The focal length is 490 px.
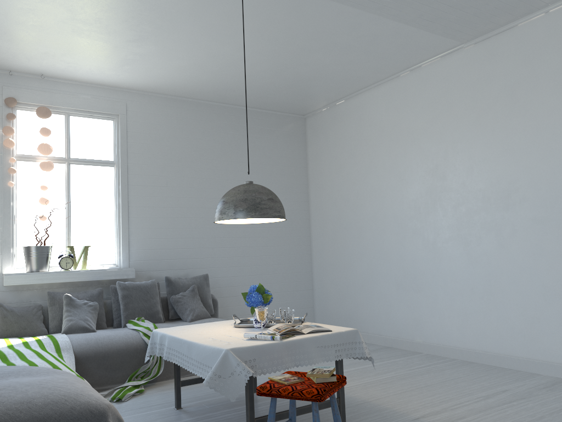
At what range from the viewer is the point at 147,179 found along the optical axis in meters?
6.79

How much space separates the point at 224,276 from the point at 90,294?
2.05m

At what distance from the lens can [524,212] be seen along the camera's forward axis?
5.09 metres

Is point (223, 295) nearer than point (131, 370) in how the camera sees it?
No

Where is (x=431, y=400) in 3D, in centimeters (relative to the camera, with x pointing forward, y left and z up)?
(419, -129, -156)

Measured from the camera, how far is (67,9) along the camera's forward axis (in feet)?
15.0

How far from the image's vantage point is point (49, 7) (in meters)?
4.51

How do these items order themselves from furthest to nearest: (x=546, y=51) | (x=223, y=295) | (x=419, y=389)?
(x=223, y=295) > (x=546, y=51) > (x=419, y=389)

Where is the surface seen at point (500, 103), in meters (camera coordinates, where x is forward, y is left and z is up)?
(5.32, -2.40, 1.27)

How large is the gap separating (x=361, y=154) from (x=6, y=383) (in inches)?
213

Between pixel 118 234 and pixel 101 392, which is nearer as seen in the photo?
pixel 101 392

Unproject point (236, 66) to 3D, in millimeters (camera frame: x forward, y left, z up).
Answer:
(6092, 560, 1914)

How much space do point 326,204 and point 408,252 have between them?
1.85 meters

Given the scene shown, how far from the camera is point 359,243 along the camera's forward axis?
720 cm

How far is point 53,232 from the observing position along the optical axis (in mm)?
6141

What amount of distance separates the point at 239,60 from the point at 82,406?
435 cm

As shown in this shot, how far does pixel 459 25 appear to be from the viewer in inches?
205

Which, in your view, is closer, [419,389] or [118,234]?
[419,389]

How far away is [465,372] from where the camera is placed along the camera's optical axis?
511 centimetres

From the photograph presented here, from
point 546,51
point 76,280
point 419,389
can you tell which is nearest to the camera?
point 419,389

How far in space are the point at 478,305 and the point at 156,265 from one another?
4.18 meters

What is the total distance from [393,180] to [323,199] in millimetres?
1548

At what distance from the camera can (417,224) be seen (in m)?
6.29
